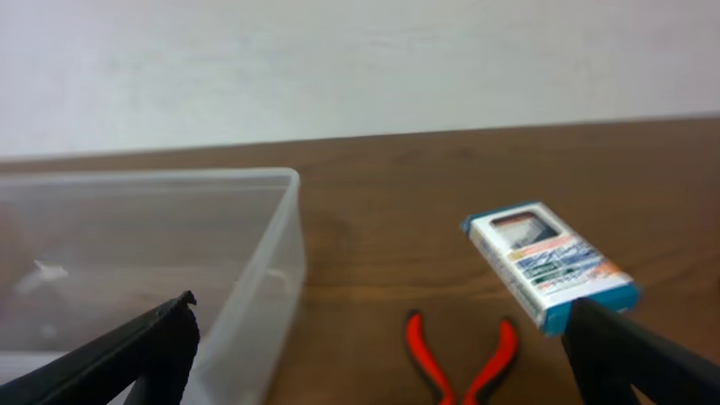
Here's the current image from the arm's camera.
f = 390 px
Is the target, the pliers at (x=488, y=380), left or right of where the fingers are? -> Right.
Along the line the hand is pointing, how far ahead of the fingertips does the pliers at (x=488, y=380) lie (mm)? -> 102 millimeters.
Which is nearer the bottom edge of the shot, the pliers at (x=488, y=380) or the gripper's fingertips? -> The pliers at (x=488, y=380).
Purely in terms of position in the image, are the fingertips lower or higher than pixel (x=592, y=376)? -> Higher.
